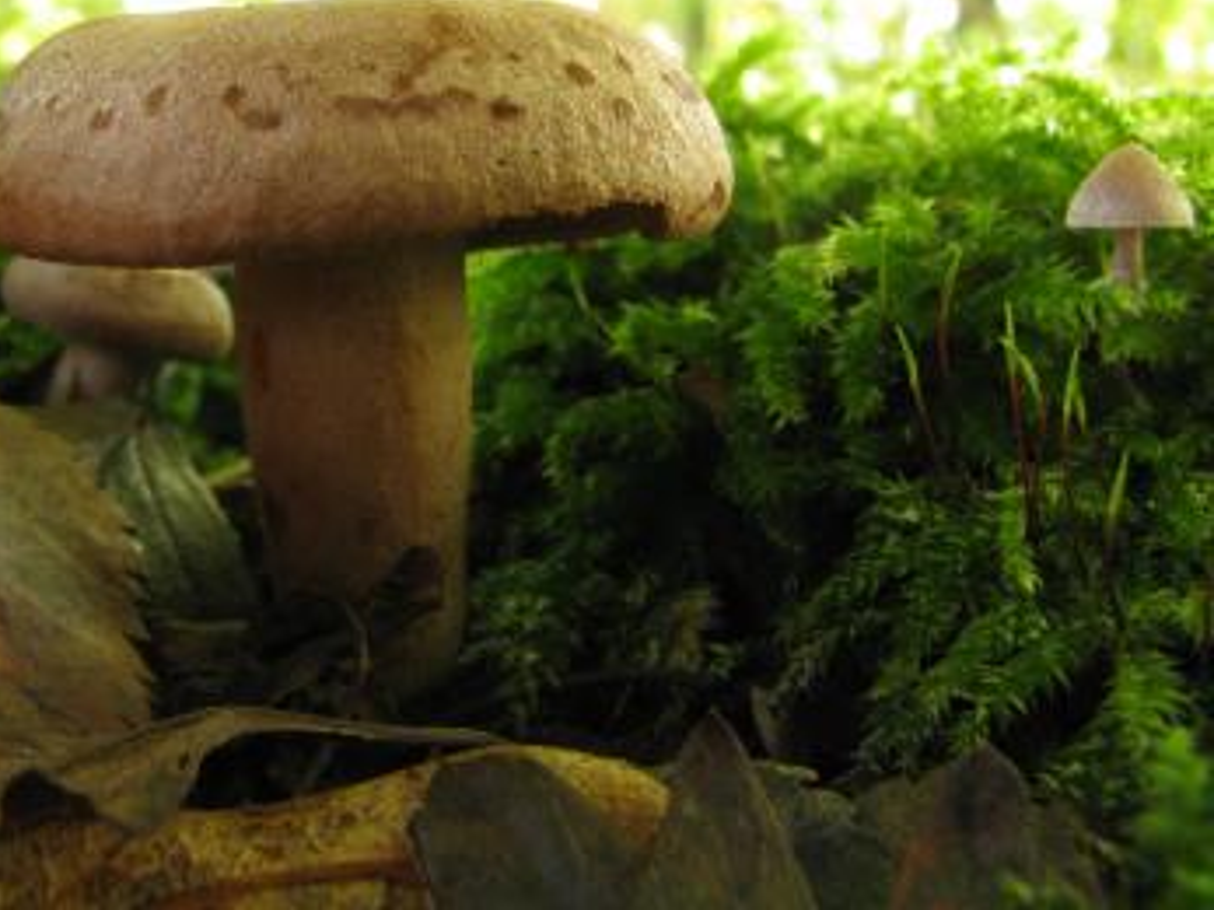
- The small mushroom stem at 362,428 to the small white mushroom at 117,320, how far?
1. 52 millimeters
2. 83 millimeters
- 1.
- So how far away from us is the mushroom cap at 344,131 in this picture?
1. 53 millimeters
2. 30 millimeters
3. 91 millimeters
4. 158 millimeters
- 4.
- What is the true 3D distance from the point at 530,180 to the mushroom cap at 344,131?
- 16 millimeters
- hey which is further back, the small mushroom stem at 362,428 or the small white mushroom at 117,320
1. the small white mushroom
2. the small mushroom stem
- 1.
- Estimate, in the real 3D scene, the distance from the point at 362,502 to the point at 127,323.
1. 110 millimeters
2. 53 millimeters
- 2.
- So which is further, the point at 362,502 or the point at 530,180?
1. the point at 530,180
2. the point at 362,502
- 2.
